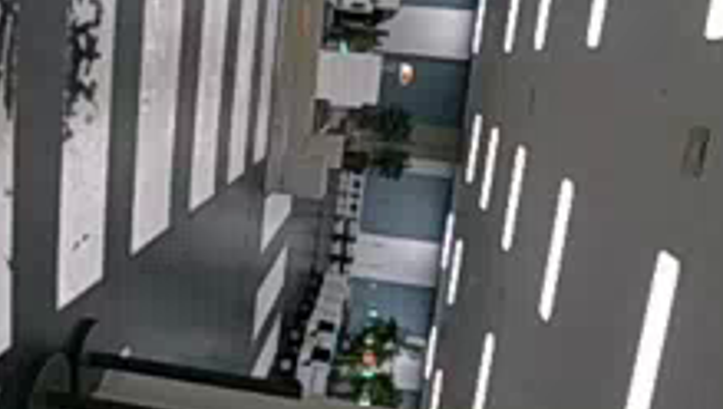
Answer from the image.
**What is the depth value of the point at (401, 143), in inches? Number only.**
498.9

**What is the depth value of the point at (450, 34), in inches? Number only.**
489.4

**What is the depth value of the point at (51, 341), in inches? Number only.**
96.5

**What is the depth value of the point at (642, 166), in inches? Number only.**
190.2

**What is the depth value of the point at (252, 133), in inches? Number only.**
224.8

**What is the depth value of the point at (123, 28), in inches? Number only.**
108.3

